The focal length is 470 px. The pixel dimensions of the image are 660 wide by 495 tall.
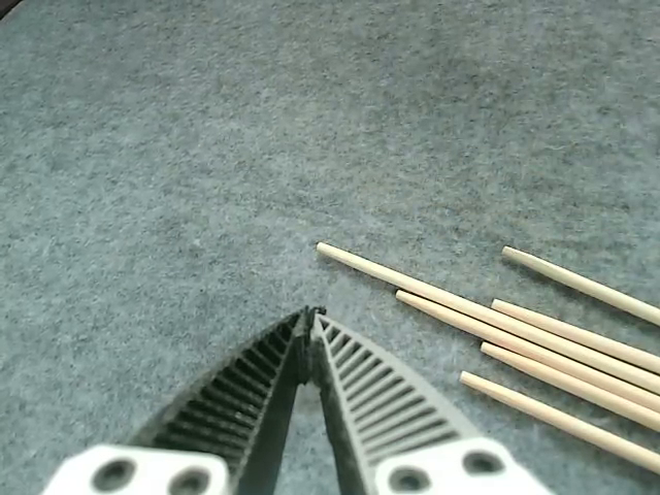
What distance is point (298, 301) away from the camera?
0.676ft

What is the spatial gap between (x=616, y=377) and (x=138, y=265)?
0.685 feet

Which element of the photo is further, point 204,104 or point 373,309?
point 204,104

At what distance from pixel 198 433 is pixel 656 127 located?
258 millimetres

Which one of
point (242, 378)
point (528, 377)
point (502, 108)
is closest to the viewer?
point (242, 378)

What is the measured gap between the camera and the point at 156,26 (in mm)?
331

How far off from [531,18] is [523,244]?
0.527ft

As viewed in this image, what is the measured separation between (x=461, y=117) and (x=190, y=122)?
0.502 feet

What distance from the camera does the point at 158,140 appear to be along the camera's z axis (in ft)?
0.883

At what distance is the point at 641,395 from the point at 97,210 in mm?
257

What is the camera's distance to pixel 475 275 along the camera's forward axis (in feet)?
0.663

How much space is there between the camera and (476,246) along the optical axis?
0.209m

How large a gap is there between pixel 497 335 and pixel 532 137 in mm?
111

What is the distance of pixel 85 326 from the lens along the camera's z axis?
212mm

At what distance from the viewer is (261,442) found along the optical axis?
0.092 m

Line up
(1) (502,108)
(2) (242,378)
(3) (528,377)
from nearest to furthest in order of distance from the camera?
(2) (242,378) < (3) (528,377) < (1) (502,108)

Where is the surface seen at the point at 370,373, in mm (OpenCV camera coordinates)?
(11, 29, 103)

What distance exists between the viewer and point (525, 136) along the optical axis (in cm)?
23.8

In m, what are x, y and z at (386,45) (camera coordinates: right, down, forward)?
(0.040, -0.119, 0.286)

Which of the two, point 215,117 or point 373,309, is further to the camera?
point 215,117

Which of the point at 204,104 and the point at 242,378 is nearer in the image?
the point at 242,378

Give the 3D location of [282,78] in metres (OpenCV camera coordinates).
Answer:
(-0.023, -0.098, 0.282)

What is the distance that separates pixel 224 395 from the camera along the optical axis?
98 millimetres
